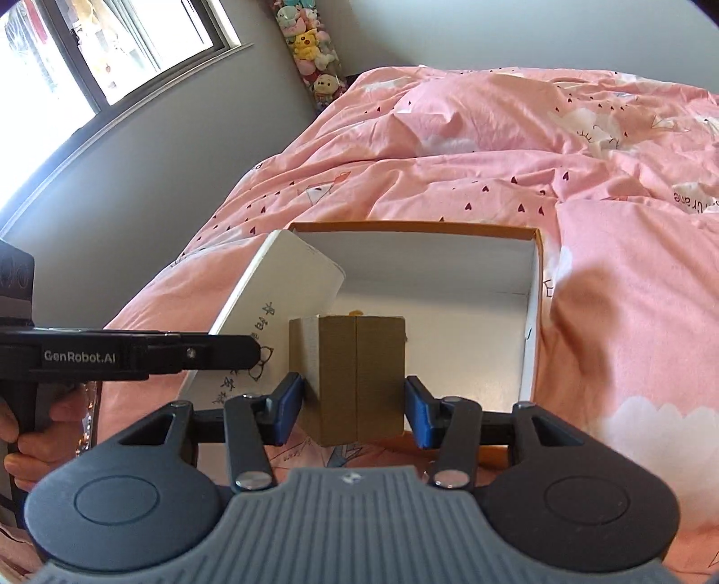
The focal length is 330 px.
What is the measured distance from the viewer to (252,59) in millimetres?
1516

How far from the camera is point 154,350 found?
0.197 m

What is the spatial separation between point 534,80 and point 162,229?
1560 millimetres

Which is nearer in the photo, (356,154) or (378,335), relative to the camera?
(378,335)

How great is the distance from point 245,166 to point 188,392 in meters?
1.775

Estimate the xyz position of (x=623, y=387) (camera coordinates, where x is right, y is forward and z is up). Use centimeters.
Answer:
(21.3, 19.8, -6.8)

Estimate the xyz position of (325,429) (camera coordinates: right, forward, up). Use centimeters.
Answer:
(-1.1, 12.1, -4.8)

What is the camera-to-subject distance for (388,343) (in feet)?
0.431

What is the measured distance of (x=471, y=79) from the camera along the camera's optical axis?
57.3 centimetres

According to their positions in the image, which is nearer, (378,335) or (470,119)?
(378,335)

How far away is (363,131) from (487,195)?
14.70 inches

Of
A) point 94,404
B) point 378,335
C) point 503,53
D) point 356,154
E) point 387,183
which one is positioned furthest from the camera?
point 503,53

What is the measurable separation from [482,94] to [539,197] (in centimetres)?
28.4

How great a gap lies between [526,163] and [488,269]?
10.30 inches

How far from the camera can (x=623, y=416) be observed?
0.186 metres

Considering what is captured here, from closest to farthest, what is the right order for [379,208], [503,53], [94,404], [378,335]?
1. [378,335]
2. [94,404]
3. [379,208]
4. [503,53]

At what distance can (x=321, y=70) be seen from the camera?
1.765 m

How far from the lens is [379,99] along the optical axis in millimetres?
877

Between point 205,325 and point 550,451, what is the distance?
0.417m

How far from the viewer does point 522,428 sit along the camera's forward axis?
7.3cm

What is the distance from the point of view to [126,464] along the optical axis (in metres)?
0.052

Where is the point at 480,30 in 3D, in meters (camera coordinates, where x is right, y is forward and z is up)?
(0.693, 1.305, 1.508)

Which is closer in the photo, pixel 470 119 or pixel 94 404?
pixel 94 404
